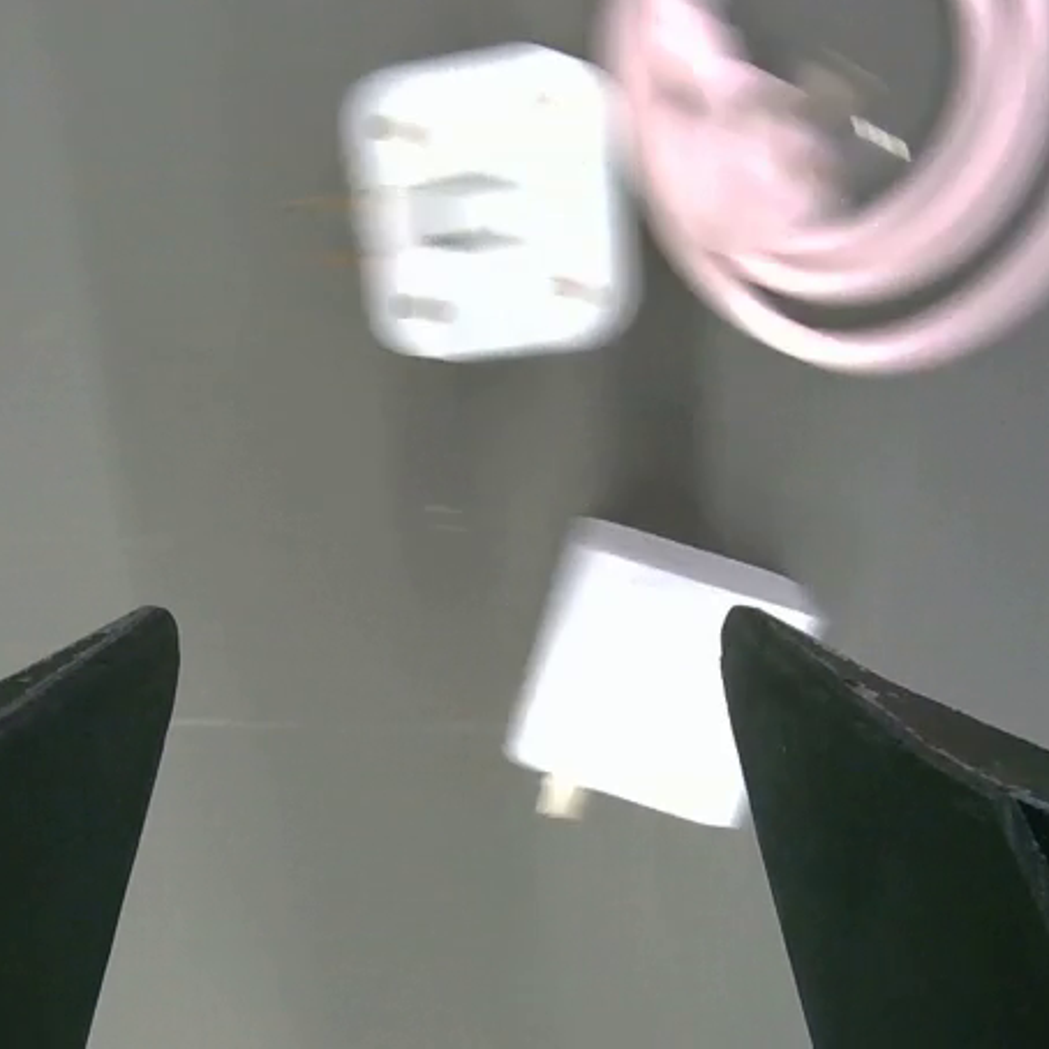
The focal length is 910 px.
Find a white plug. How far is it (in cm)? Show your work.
Location: (488, 204)
Edges: (468, 53), (510, 355)
Size in pixels = √((510 − 468)² + (355 − 53)²) = 305 px
True size ≈ 6.7 cm
Distance = focal length × true size / size in pixels = 910 × 6.7 / 305 = 20.0 cm
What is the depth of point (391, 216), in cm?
20.9
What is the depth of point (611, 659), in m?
0.207
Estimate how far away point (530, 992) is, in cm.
26.3
